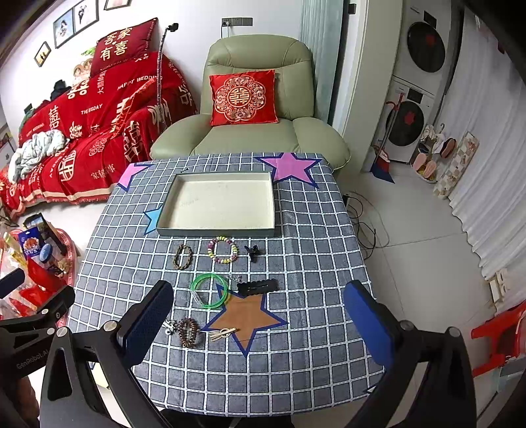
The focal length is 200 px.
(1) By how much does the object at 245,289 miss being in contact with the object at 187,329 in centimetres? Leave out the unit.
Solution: 11
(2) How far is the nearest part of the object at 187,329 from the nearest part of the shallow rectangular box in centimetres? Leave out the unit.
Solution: 19
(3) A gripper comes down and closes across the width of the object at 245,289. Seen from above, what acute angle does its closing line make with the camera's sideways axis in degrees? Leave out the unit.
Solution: 77
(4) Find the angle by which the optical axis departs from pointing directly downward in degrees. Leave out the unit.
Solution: 41
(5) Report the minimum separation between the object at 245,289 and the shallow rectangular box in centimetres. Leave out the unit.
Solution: 10
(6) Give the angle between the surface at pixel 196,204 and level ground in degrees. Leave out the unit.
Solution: 2
